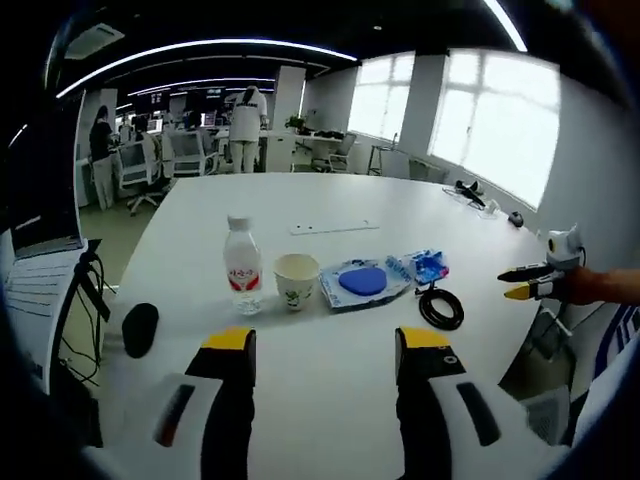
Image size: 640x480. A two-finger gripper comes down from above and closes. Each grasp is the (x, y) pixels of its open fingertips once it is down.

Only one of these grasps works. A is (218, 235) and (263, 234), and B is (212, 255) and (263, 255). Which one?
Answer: A

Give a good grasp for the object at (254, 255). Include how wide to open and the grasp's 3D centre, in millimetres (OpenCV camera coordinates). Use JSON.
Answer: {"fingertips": [[214, 239], [266, 238]], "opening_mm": 71, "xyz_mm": [-112, 1, 257]}

